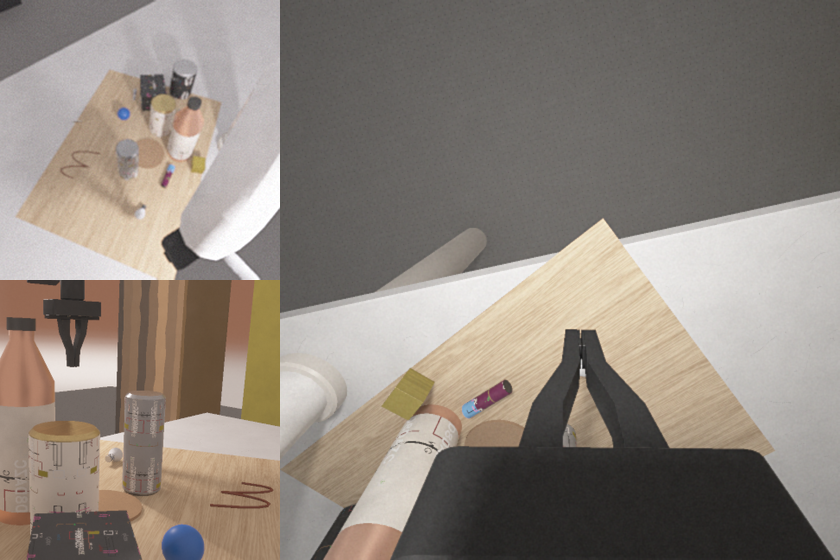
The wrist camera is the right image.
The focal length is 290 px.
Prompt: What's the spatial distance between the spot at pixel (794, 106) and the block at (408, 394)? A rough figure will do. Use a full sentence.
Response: A string stretched from the spot at pixel (794, 106) to the block at (408, 394) would measure 127 cm.

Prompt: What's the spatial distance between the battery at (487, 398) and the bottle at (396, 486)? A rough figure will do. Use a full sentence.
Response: A string stretched from the battery at (487, 398) to the bottle at (396, 486) would measure 11 cm.

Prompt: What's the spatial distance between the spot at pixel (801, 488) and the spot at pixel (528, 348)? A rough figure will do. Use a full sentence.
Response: A string stretched from the spot at pixel (801, 488) to the spot at pixel (528, 348) would measure 46 cm.

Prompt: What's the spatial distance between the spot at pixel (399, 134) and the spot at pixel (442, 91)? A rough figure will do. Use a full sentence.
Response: A string stretched from the spot at pixel (399, 134) to the spot at pixel (442, 91) would measure 19 cm.

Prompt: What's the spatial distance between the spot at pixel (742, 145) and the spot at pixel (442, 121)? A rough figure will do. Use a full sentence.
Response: A string stretched from the spot at pixel (742, 145) to the spot at pixel (442, 121) would measure 97 cm.

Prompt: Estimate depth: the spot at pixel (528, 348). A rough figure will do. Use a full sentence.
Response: The camera sees the spot at pixel (528, 348) at a depth of 34 cm.

